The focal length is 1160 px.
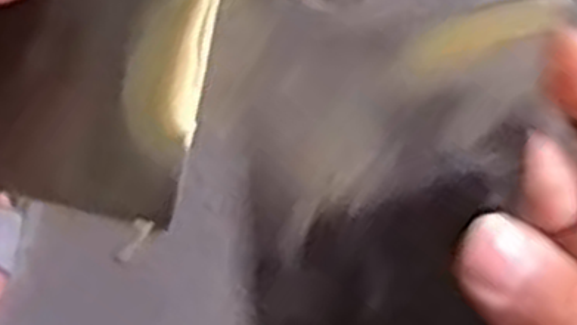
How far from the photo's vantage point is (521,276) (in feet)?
0.926

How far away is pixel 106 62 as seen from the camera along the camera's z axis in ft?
0.871

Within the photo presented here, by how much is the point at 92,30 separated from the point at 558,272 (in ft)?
0.414

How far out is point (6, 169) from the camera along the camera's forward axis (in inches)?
10.76

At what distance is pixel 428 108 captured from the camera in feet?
0.882

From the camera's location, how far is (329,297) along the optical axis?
0.305 m

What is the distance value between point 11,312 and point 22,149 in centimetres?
57.9

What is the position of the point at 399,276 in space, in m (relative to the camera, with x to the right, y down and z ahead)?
(0.029, 0.030, 0.303)

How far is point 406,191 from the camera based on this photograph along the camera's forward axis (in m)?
0.283

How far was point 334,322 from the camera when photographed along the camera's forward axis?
0.312 m

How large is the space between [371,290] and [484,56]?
75 mm

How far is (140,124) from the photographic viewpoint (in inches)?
10.07

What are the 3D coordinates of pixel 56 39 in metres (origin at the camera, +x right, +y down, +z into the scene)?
(-0.054, -0.029, 0.273)

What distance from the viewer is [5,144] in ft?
0.901

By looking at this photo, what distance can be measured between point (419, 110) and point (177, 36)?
0.059 m

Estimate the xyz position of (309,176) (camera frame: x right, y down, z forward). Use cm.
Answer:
(0.5, 0.3, 27.9)
